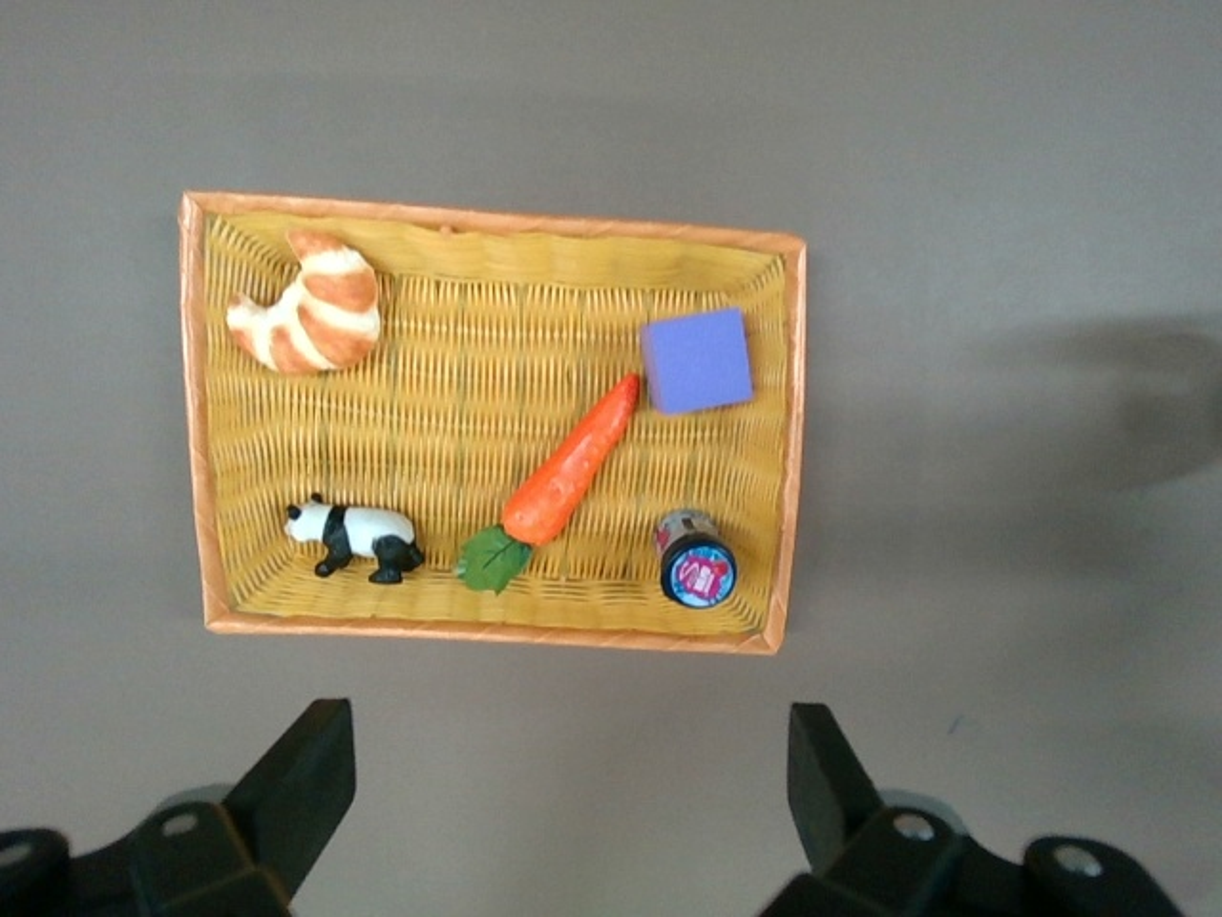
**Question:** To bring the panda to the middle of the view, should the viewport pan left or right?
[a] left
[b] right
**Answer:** a

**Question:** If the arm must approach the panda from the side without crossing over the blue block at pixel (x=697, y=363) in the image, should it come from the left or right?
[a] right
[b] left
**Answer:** b

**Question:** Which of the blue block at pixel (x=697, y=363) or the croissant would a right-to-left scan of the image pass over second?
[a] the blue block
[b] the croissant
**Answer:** b

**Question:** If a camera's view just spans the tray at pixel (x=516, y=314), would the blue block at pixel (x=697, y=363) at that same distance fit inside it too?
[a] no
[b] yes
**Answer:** b

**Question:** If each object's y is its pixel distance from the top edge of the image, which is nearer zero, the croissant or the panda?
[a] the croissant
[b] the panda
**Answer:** a

